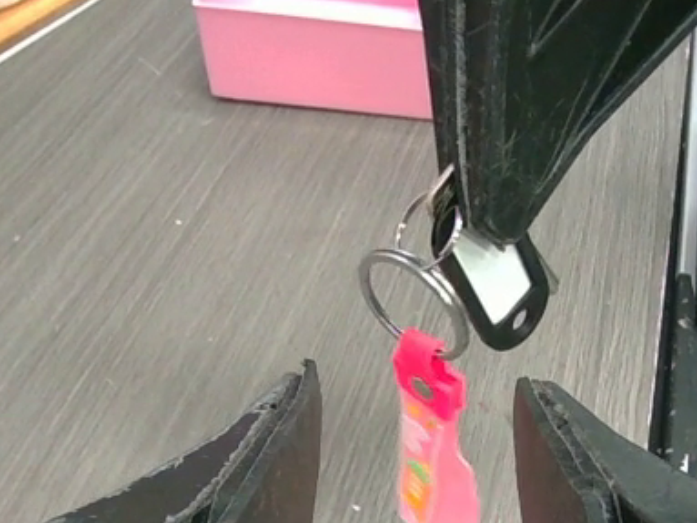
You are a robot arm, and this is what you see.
To get to the tag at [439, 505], must the smooth pink tray at [281, 31] move right or left in the picture?
Right.

If the smooth pink tray at [281, 31] were pushed to the tag, would it move closer to the viewer or farther from the viewer?
Closer.

Direction in the image for moving the tag to the smooth pink tray at [281, 31]? Answer up or down.
Up.

